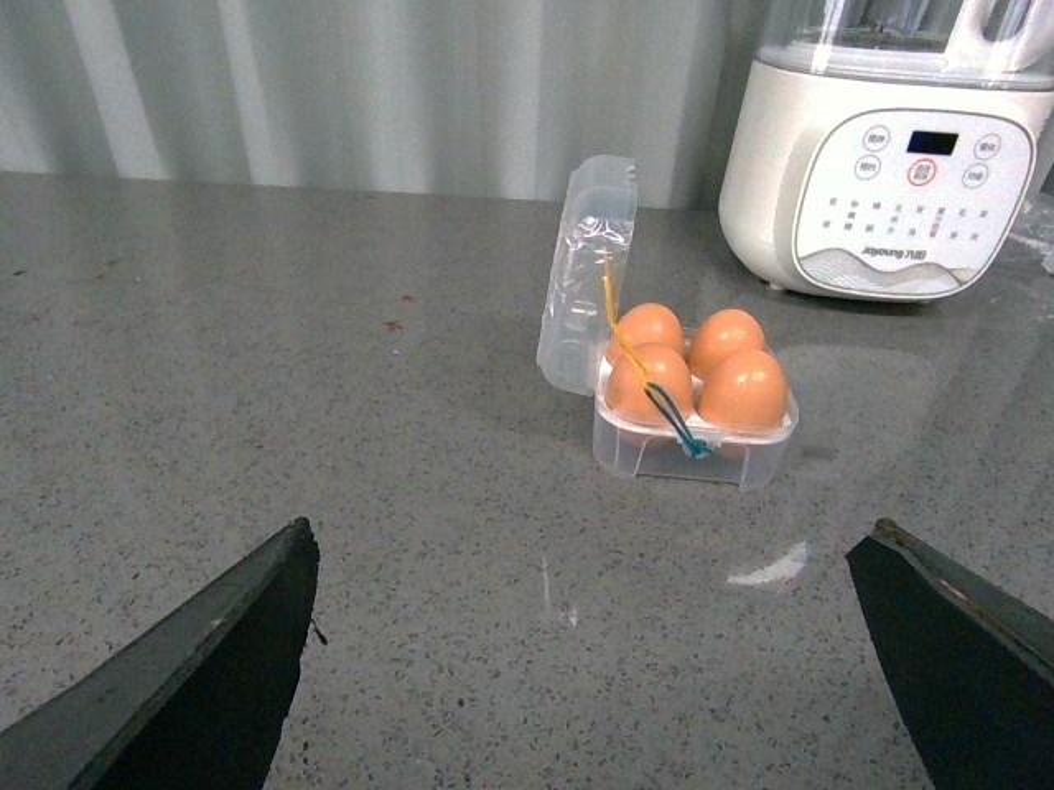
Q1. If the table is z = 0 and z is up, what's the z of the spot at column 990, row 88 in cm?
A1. 16.6 cm

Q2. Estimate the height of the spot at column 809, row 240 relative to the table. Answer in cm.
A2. 5.8 cm

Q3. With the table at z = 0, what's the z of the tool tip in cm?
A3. 13.5 cm

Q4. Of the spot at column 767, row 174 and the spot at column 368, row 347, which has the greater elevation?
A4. the spot at column 767, row 174

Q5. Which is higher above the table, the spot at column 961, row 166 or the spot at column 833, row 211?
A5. the spot at column 961, row 166

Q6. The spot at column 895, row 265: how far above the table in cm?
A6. 4.6 cm

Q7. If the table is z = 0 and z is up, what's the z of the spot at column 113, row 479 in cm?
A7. 0.0 cm

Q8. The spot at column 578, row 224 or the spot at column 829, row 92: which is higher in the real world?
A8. the spot at column 829, row 92

